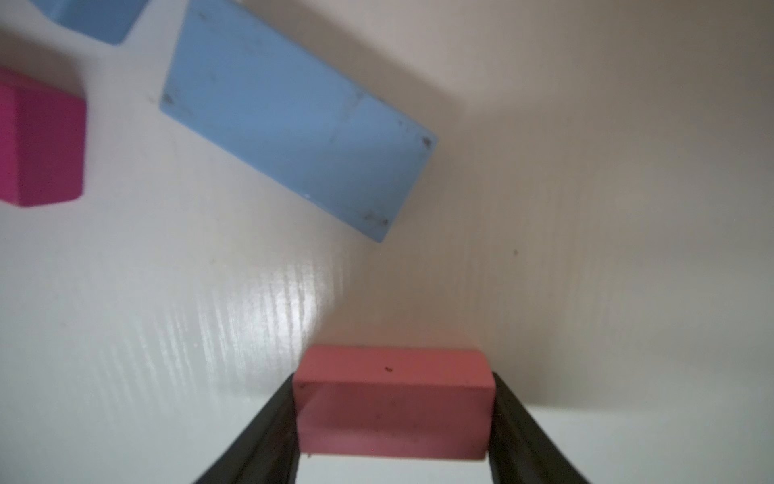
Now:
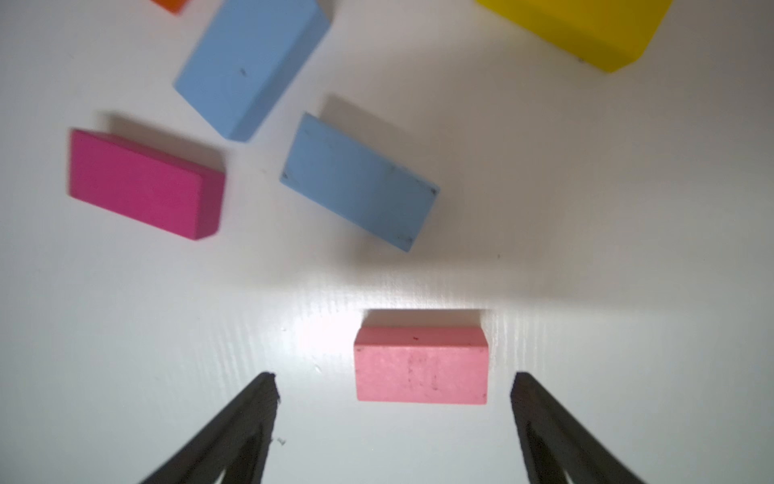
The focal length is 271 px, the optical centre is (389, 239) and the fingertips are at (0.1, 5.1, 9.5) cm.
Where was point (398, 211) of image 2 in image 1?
[366, 173]
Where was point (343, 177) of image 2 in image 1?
[273, 107]
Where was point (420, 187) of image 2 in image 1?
[405, 133]
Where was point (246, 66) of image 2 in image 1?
out of view
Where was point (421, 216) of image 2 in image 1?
[404, 183]
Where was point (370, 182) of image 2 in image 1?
[319, 119]
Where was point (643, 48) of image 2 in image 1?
out of view
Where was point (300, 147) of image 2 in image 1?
[191, 45]
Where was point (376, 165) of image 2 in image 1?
[329, 88]
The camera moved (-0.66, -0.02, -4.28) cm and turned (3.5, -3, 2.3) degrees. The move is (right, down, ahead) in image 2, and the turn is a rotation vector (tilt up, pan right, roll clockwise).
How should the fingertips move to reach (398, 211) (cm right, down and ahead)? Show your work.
Same point in image 1: (366, 173)
Lens distortion: small
With the camera's turn undone = (366, 173) rotated by (-3.5, 3, -2.3) degrees = (378, 191)
Shift in x = 378 - 398 = -20 px
Pixels from centre = 378 - 389 = -11 px
Depth = (focal length * move right - pixels from centre * move ahead) / shift = (271 * (-0.66) - (-11) * (-4.28)) / (-20) = (-178.86 - 47.08) / (-20) = -225.94 / (-20) = 11.3 cm
Right of the camera = (x - centre x) * depth / focal length = (398 - 389) * 11.3 / 271 = 0.4 cm
Down from the camera = (y - centre y) * depth / focal length = (211 - 239) * 11.3 / 271 = -1.2 cm
From the fingertips = (right, down, depth) - fingertips = (0.4, -1.2, 11.3) - (0.1, 5.1, 9.5) = (0.3, -6.3, 1.8) cm
Would the fingertips close on that exact spot? no
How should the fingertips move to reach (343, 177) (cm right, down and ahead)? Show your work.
Same point in image 1: (273, 107)
Lens distortion: small
With the camera's turn undone = (273, 107) rotated by (-3.5, 3, -2.3) degrees = (288, 134)
Shift in x = 288 - 343 = -55 px
Pixels from centre = 288 - 389 = -101 px
Depth = (focal length * move right - pixels from centre * move ahead) / shift = (271 * (-0.66) - (-101) * (-4.28)) / (-55) = (-178.86 - 432.28) / (-55) = -611.14 / (-55) = 11.1 cm
Right of the camera ~ -1.8 cm
Down from the camera ~ -2.4 cm
From the fingertips = (right, down, depth) - fingertips = (-1.8, -2.4, 11.1) - (0.1, 5.1, 9.5) = (-1.9, -7.5, 1.6) cm
Would the fingertips close on that exact spot? no
